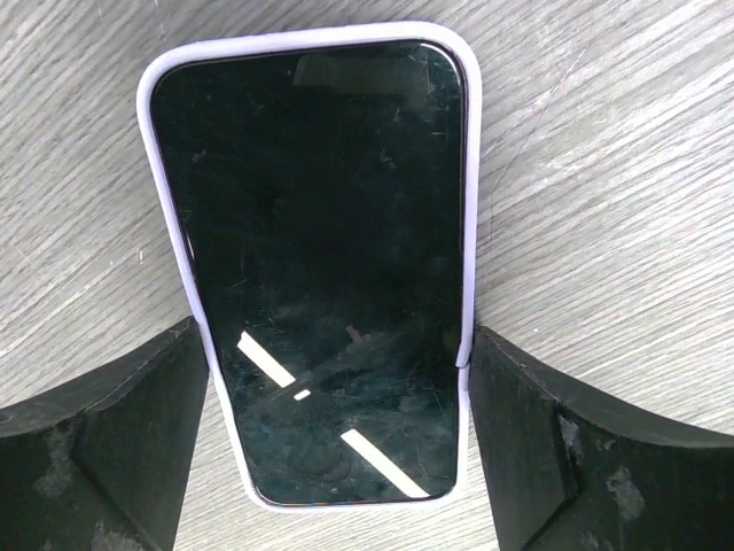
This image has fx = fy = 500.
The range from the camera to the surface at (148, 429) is 9.8 cm.
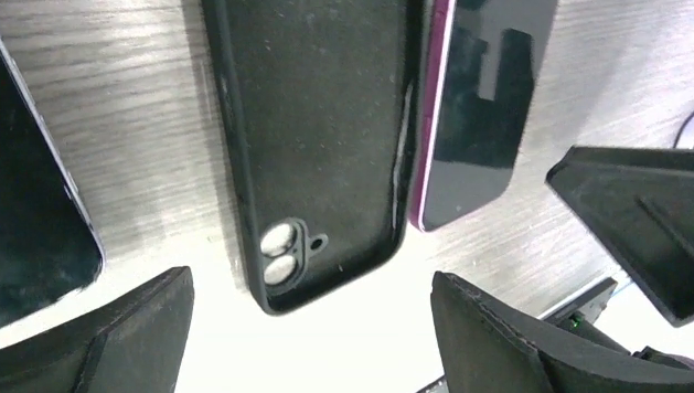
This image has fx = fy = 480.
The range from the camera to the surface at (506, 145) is 24.6 cm.
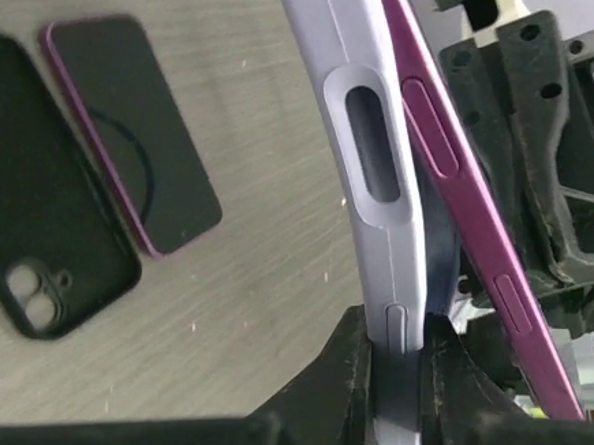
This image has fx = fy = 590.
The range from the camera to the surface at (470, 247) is 12.1 cm.
